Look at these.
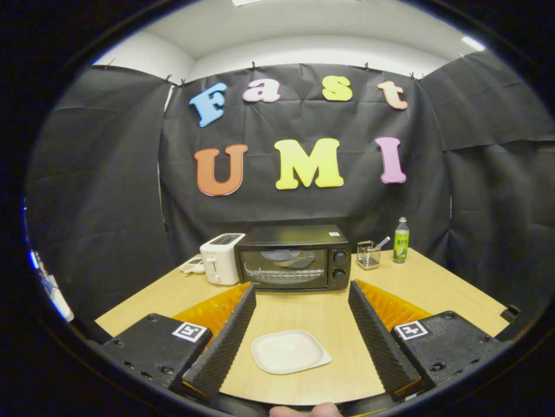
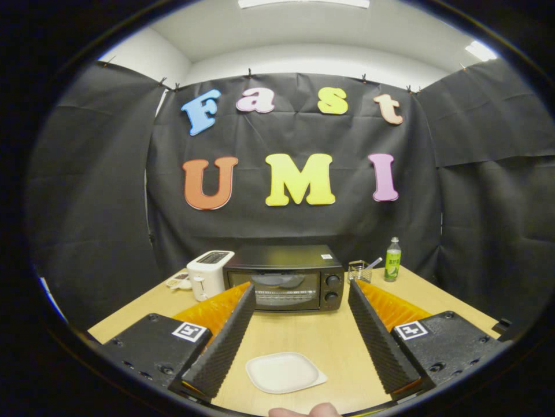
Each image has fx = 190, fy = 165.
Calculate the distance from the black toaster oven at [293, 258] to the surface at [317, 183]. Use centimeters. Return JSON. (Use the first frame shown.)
{"answer_cm": 56.0}
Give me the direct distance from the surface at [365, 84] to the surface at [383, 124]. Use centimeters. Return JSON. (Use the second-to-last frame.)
{"answer_cm": 39.2}
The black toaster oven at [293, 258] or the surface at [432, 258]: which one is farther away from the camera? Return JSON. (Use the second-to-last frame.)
{"answer": "surface at [432, 258]"}
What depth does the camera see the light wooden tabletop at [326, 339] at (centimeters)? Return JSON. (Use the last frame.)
{"answer_cm": 35.1}
